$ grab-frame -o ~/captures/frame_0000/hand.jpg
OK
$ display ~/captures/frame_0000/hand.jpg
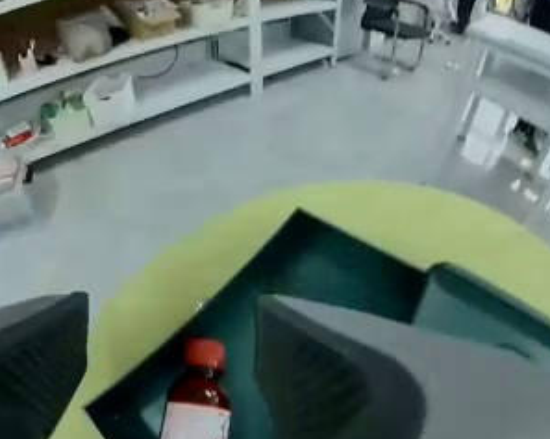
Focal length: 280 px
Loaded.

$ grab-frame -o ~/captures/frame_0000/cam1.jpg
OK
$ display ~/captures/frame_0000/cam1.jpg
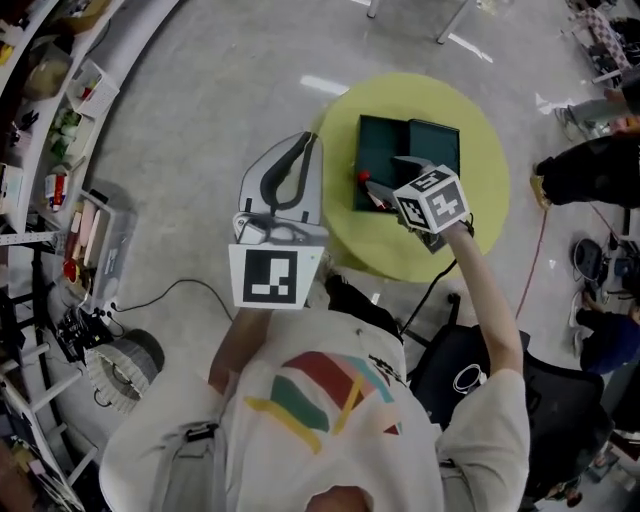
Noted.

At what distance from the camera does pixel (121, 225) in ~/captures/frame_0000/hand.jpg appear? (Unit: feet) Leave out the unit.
4.0
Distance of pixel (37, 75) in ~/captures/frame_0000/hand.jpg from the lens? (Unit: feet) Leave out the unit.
3.1
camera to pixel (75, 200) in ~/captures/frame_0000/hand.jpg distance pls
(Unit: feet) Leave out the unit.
4.1
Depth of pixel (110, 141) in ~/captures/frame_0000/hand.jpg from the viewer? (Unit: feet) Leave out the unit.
5.1
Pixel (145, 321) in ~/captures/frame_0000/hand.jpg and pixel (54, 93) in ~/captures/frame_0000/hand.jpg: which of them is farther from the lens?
pixel (54, 93) in ~/captures/frame_0000/hand.jpg
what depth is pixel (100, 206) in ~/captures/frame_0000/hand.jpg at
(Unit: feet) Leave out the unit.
4.1
